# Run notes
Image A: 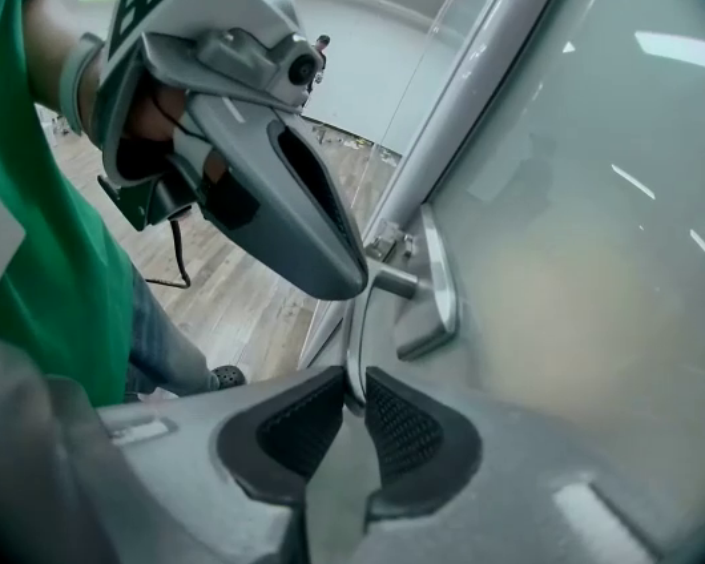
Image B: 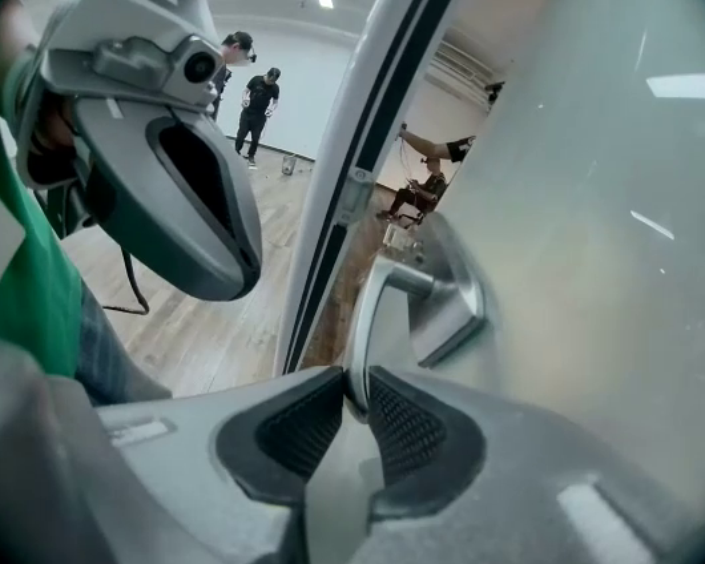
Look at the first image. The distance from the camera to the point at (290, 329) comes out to 44 in.
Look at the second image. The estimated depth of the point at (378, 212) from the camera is 125 in.
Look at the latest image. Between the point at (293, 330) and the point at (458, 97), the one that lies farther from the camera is the point at (458, 97).
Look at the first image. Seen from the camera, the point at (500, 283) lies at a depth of 4 in.
